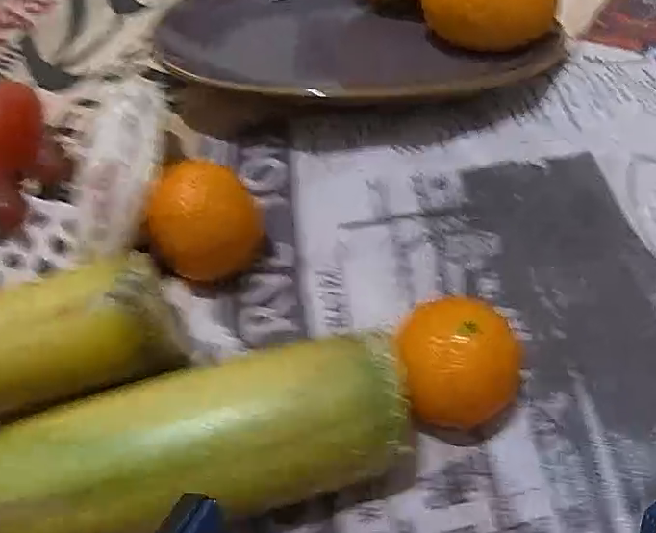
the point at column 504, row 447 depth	0.142 meters
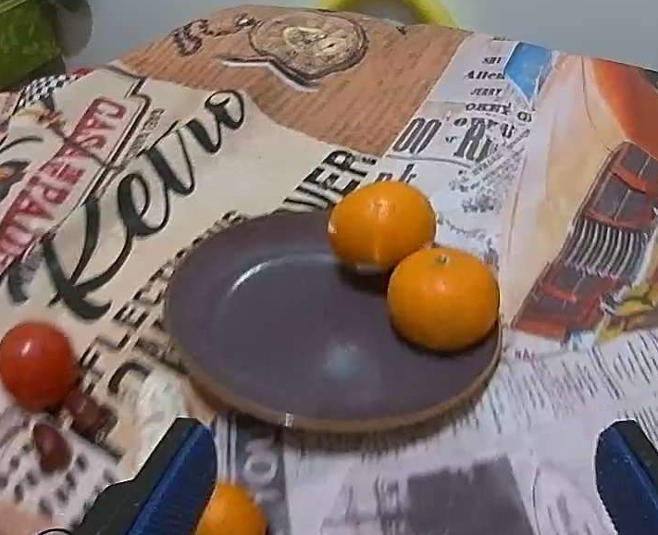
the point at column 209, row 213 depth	0.429 meters
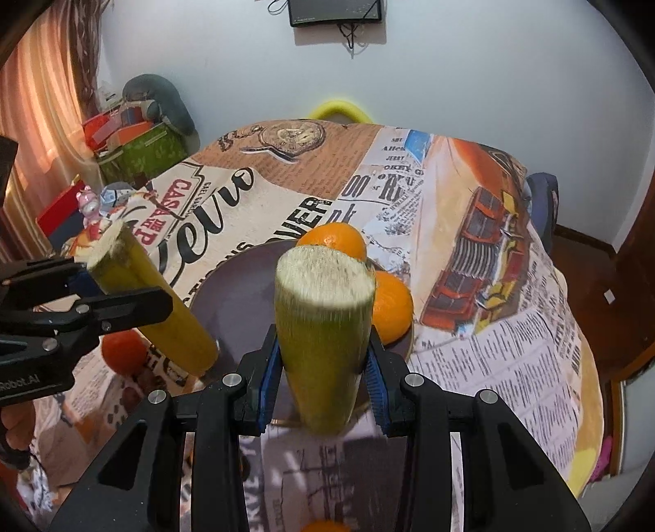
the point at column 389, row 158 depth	0.386 meters
